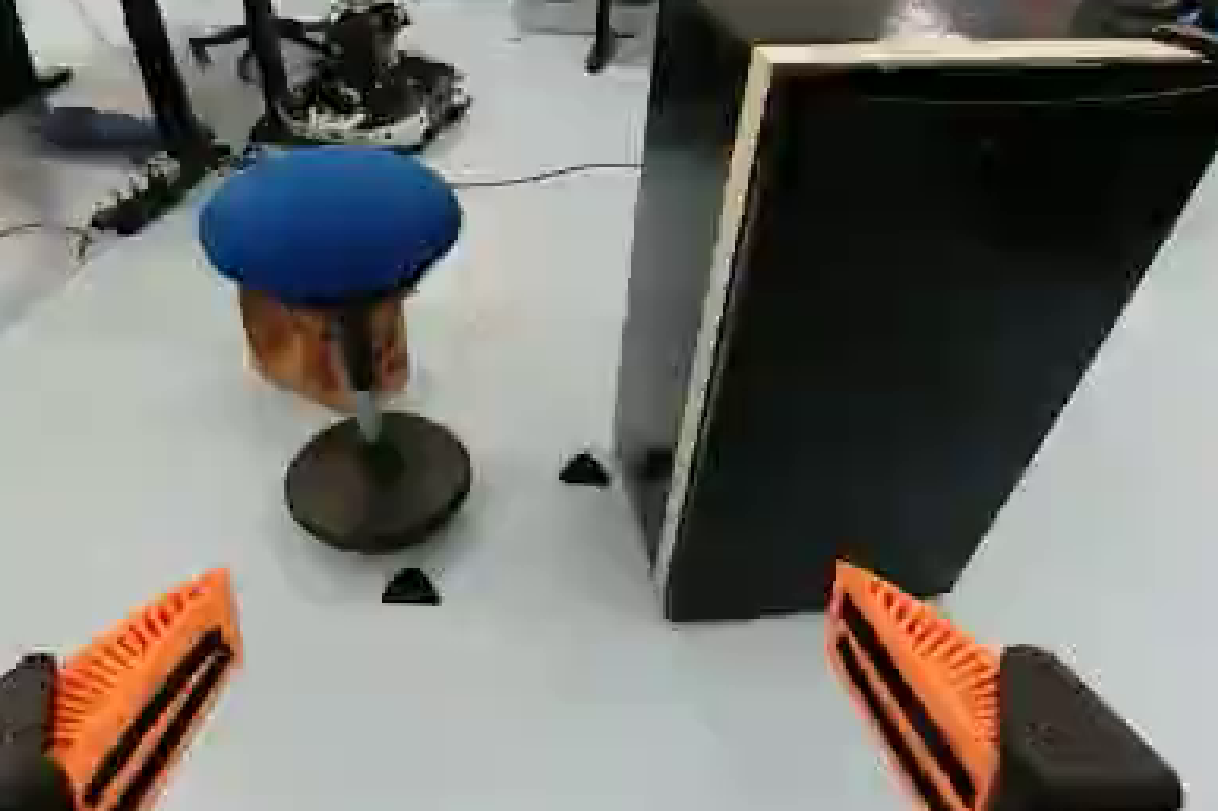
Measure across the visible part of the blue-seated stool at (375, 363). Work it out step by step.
Actual size ≈ 58.8 cm
Endpoints: (307, 153), (431, 534)
Size in pixels = √((431 − 307)² + (534 − 153)²) = 401 px
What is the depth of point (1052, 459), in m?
1.414
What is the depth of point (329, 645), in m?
1.104
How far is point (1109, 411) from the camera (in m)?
1.520
